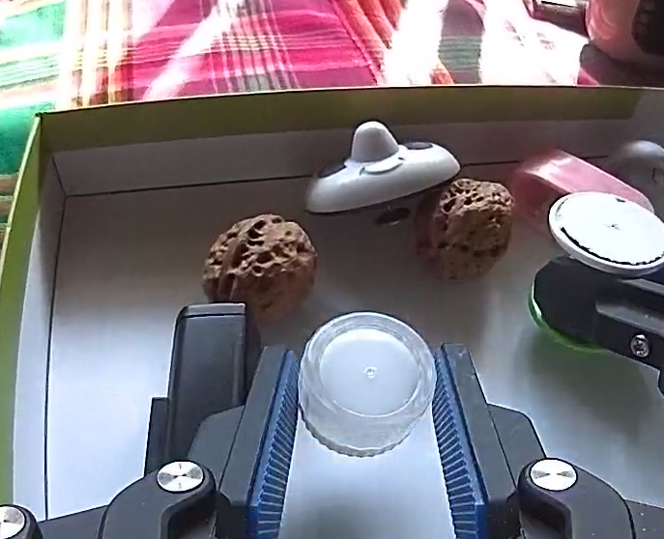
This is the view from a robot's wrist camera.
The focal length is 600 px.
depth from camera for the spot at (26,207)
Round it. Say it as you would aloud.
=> Fourteen centimetres.
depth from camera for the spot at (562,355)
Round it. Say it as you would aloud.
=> Sixteen centimetres.
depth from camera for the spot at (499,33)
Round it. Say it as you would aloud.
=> Twenty-six centimetres.
